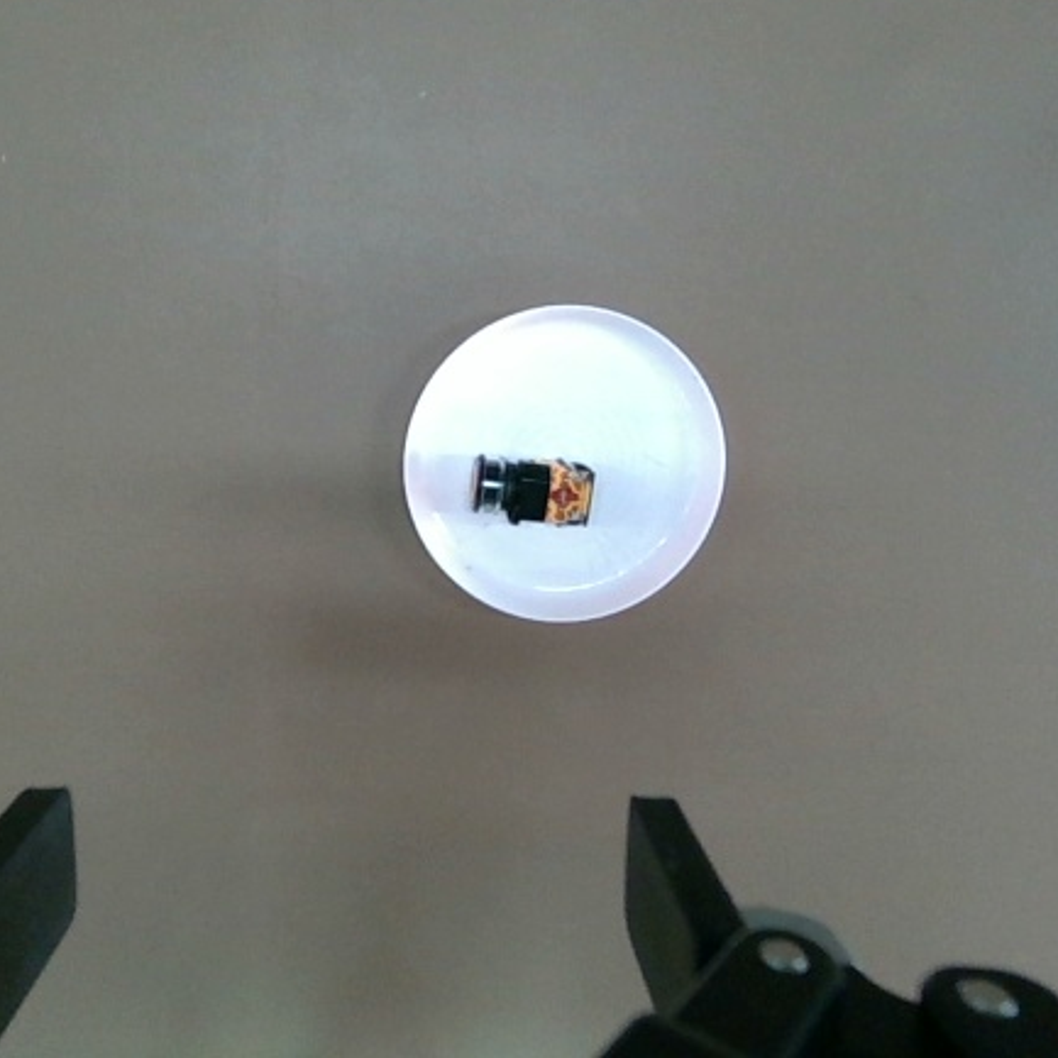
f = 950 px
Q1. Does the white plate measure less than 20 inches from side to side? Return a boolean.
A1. True

